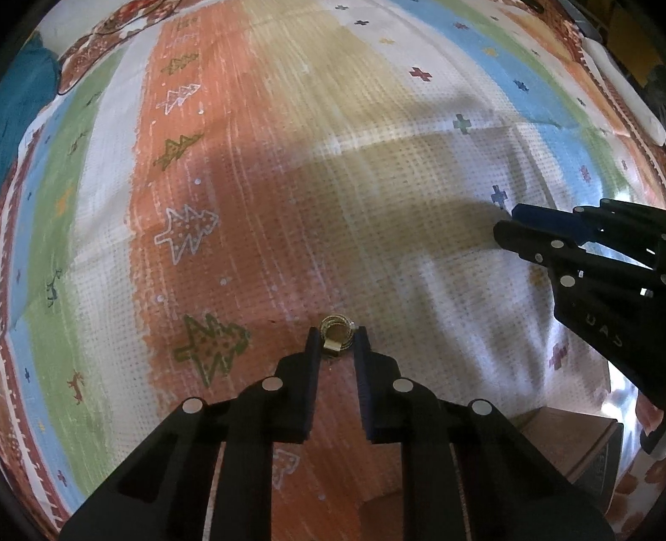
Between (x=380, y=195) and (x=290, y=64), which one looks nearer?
(x=380, y=195)

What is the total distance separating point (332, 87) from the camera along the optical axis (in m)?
0.15

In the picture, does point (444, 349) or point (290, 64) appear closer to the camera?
point (444, 349)

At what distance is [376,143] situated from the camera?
140mm

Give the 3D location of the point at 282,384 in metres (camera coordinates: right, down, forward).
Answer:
(-0.017, 0.037, 0.078)

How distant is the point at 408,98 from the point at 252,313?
0.17m

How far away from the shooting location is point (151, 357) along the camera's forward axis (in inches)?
4.38

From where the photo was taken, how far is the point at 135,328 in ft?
0.38

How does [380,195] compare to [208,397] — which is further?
[380,195]

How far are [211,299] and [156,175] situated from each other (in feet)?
0.32

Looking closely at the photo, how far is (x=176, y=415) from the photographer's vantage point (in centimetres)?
6.0

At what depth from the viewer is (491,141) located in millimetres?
142

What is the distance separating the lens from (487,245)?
5.10 inches

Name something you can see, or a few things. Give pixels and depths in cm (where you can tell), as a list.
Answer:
- cloth (374, 172): 13.6 cm
- gold ring (335, 338)

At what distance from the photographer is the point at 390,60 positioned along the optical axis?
15.9 centimetres

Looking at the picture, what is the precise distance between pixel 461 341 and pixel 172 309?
0.15 m

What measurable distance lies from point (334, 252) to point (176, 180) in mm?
111

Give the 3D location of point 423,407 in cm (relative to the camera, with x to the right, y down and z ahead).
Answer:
(2.7, 4.0, 6.6)
